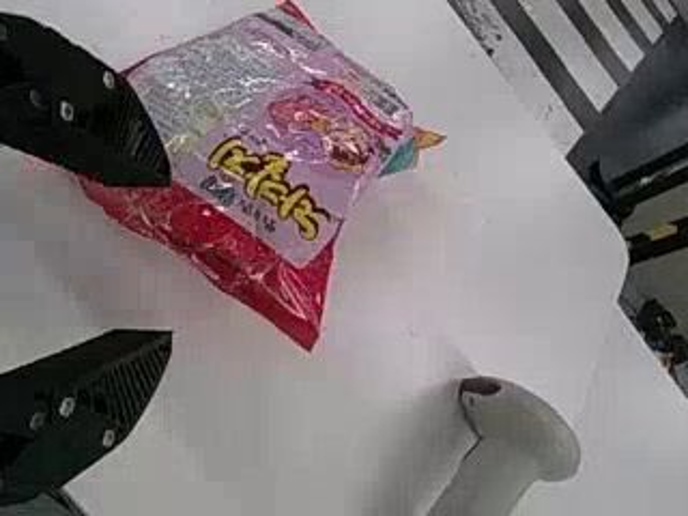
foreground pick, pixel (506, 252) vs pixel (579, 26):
pixel (506, 252)
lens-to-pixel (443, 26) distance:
53.9 centimeters
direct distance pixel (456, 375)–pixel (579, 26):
356.0 centimeters
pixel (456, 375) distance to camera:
36.2 centimeters
